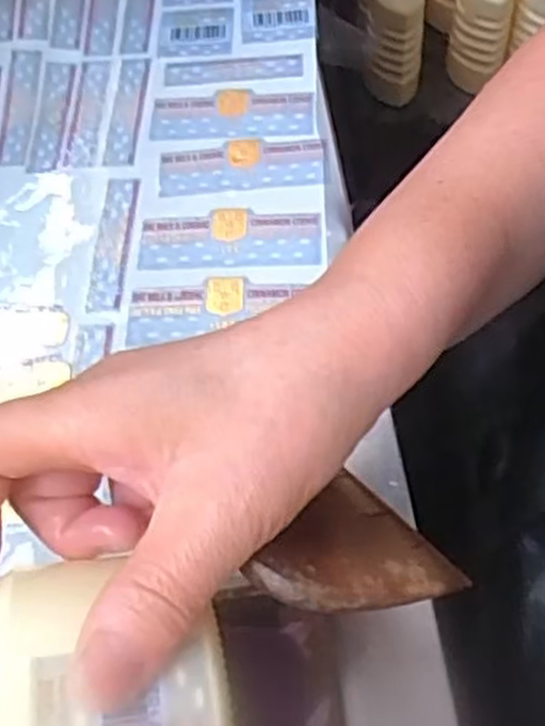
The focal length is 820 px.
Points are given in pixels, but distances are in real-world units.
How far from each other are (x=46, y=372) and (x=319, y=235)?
14.9cm

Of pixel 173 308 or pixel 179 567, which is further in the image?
pixel 173 308

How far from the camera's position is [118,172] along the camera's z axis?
45.0 cm

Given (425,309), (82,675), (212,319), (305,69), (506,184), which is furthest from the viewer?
(305,69)

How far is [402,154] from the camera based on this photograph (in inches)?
48.26

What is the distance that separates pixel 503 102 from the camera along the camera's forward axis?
11.85 inches

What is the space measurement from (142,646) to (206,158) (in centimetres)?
29.4

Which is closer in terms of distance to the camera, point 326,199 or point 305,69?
point 326,199

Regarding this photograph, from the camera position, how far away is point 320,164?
0.437 metres

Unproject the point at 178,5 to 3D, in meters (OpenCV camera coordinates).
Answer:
(-0.061, -0.230, 0.503)

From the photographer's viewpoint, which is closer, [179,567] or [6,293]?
[179,567]

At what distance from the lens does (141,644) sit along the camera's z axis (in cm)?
21.8

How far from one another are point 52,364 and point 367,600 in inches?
8.72

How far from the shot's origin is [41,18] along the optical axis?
0.492m

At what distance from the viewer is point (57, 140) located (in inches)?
18.39

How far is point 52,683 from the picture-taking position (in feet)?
0.723

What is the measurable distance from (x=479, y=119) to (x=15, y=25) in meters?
0.327

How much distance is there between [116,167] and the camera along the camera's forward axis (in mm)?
452

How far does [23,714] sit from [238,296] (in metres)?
0.228

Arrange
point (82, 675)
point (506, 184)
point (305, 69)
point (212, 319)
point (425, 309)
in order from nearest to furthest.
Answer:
1. point (82, 675)
2. point (425, 309)
3. point (506, 184)
4. point (212, 319)
5. point (305, 69)

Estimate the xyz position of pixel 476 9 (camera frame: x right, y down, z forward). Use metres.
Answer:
(0.271, -0.470, 1.022)

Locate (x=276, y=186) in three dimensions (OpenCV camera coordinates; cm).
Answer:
(0.2, -9.6, 43.4)
